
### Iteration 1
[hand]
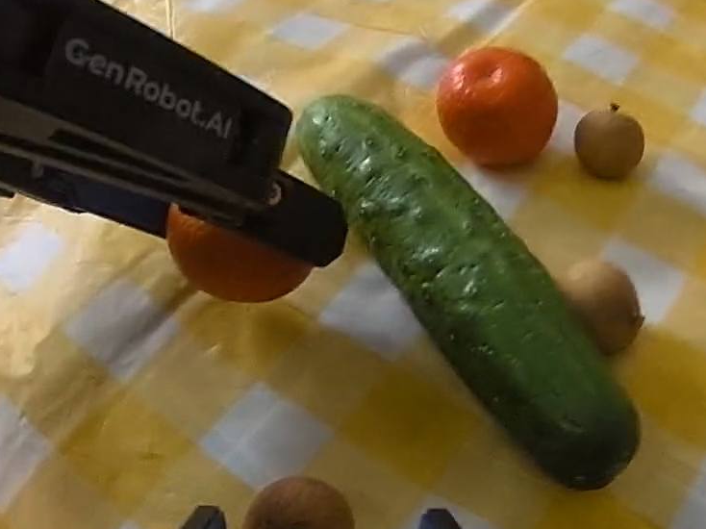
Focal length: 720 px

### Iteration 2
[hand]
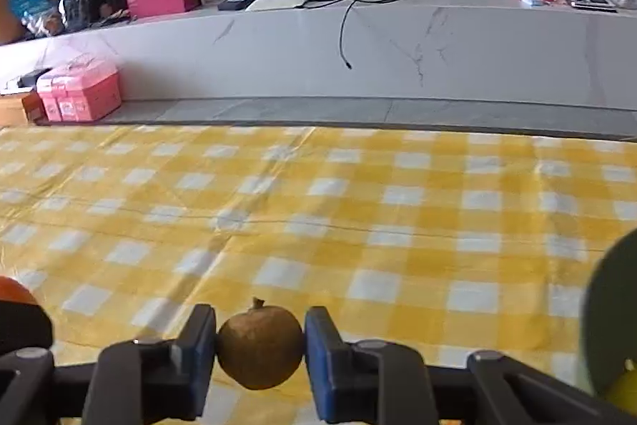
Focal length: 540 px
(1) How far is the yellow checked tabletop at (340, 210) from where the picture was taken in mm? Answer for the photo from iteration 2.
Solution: 401
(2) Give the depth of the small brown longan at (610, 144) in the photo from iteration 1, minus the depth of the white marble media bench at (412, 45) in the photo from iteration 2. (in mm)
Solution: -1313
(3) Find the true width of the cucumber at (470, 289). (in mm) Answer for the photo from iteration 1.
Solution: 36
